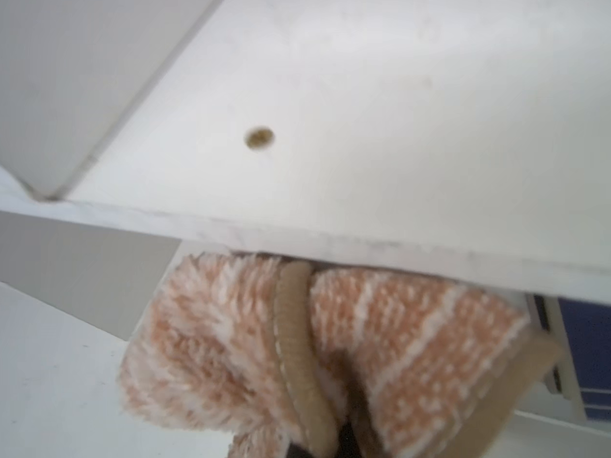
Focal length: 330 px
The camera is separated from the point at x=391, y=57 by 9.8 centimetres.
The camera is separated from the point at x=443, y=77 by 8.8 centimetres.
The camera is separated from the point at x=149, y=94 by 11.5 centimetres.
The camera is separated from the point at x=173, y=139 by 9.8 centimetres.
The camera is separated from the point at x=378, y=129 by 8.3 centimetres.
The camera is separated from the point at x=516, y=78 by 8.1 centimetres.
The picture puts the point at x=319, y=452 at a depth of 7.4 centimetres.
